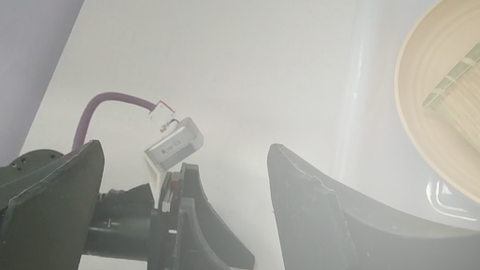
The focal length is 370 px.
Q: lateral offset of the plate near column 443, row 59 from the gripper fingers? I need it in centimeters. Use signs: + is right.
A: 19.6
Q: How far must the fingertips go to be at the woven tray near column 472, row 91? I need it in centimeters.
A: 22.9
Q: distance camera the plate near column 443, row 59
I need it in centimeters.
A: 28.4
